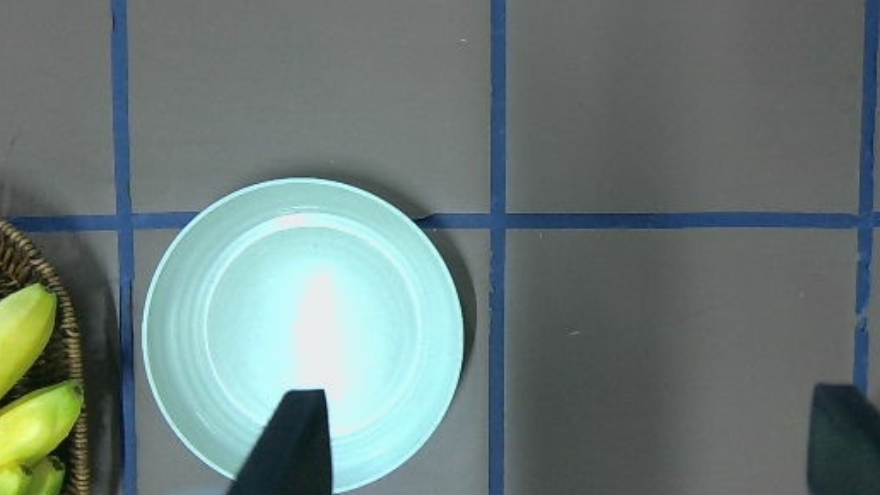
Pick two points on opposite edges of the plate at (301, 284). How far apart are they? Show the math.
True span ≈ 19.7 cm
Opposite edges: (146, 309), (462, 355)
Apparent span = √((462 - 146)² + (355 - 309)²) = 319 px
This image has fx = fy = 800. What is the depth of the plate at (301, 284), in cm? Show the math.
Distance from the camera = focal length · true span / apparent span = 800 · 19.7 / 319 = 49.4 cm
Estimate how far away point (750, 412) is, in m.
0.523
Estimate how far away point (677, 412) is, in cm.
52.3
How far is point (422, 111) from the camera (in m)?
0.510
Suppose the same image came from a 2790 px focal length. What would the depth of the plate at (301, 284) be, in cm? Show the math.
Distance from the camera = focal length · true span / apparent span = 2790 · 19.7 / 319 = 172.3 cm
